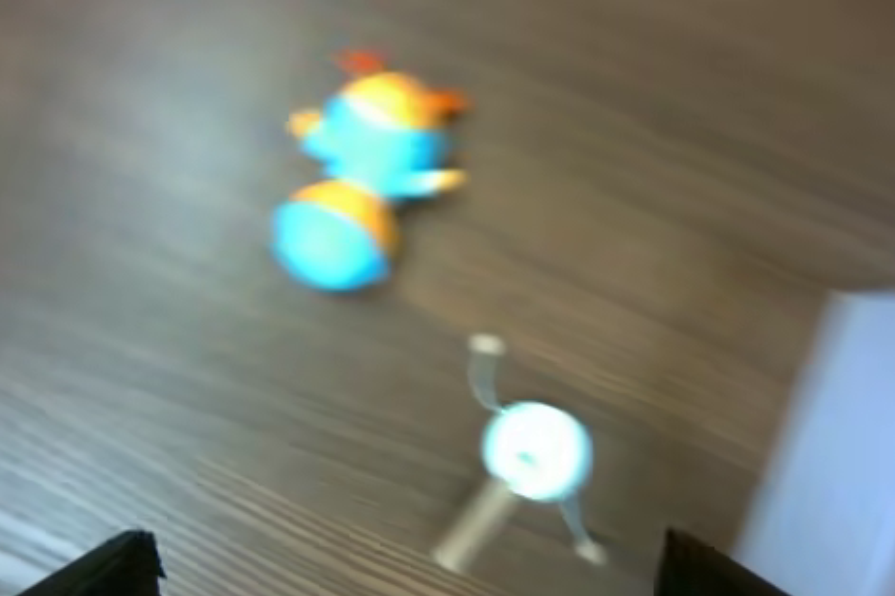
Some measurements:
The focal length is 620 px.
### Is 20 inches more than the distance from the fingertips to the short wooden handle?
Yes.

